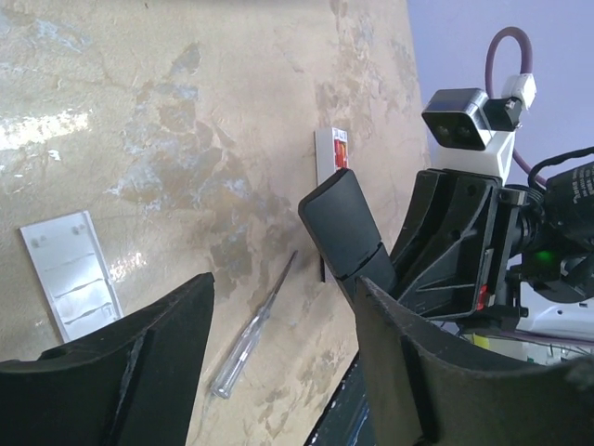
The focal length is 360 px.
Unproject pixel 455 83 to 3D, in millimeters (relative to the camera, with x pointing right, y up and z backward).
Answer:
(282, 264, -664)

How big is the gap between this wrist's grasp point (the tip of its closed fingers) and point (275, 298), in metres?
0.152

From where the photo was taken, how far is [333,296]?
0.380 m

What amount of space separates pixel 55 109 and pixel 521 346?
1.159 meters

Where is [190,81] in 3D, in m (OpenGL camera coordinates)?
(-0.073, 0.094, -0.233)

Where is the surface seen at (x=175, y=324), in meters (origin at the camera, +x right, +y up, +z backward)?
(-0.037, -0.028, -0.104)

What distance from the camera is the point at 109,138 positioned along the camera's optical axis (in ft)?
0.619

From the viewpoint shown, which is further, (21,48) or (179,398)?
(21,48)

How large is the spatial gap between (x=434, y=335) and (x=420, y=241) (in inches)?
7.54

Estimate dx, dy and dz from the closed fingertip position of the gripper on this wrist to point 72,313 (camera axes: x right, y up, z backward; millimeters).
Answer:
(-101, -17, -21)

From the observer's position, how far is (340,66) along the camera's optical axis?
0.408 m

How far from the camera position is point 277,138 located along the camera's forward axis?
1.013 feet

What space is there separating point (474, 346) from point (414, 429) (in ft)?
0.076

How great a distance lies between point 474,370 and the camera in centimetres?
6.2

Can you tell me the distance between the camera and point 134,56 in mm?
201

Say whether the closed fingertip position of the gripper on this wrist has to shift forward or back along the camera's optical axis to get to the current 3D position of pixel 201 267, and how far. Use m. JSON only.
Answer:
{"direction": "forward", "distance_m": 0.088}

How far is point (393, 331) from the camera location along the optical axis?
0.091m

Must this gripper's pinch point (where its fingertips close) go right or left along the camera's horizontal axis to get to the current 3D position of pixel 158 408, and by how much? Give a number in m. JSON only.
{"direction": "left", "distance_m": 0.029}

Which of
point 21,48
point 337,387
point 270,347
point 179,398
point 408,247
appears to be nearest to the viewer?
point 179,398

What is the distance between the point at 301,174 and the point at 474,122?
5.96 inches

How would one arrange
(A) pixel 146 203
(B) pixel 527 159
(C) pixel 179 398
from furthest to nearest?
(B) pixel 527 159, (A) pixel 146 203, (C) pixel 179 398

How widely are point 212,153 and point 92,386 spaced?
0.201 metres

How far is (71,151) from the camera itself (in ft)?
0.568

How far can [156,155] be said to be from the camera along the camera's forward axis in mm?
211

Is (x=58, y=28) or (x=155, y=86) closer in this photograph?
(x=58, y=28)

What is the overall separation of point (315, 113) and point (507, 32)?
172 millimetres
